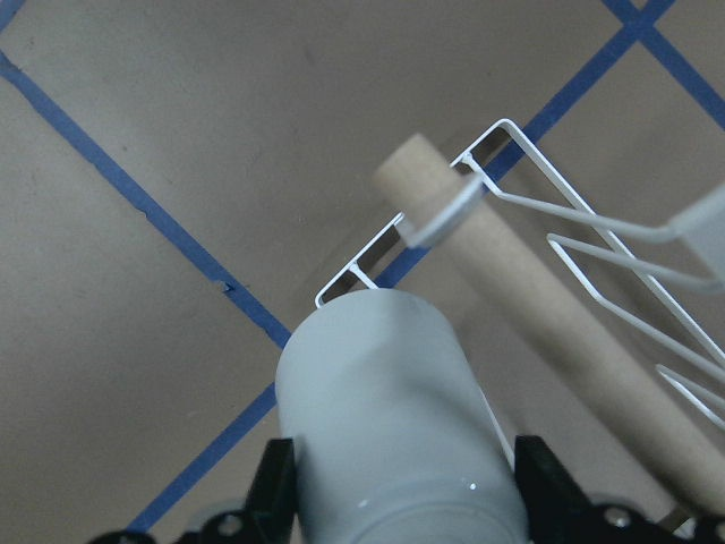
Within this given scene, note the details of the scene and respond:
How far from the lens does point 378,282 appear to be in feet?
0.901

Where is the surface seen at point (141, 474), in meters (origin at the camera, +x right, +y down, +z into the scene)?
(-0.124, 0.112, 0.291)

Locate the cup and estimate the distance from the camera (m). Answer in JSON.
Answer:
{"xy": [385, 398], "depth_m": 0.143}

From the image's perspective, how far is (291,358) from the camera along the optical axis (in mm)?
180

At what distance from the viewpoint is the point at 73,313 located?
0.932ft

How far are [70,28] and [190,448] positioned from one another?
9.04 inches

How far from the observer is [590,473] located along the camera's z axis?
27.9 centimetres

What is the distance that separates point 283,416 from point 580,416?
7.01 inches

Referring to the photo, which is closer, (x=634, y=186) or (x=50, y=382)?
(x=634, y=186)

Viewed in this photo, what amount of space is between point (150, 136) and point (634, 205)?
251mm

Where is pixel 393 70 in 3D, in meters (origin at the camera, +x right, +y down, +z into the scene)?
(0.015, -0.101, 0.265)

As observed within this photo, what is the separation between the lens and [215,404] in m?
0.285

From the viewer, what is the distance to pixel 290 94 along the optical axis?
26.9 cm

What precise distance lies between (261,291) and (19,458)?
0.168m

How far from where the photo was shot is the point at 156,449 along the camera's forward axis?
0.949 ft

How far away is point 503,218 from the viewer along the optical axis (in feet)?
0.880
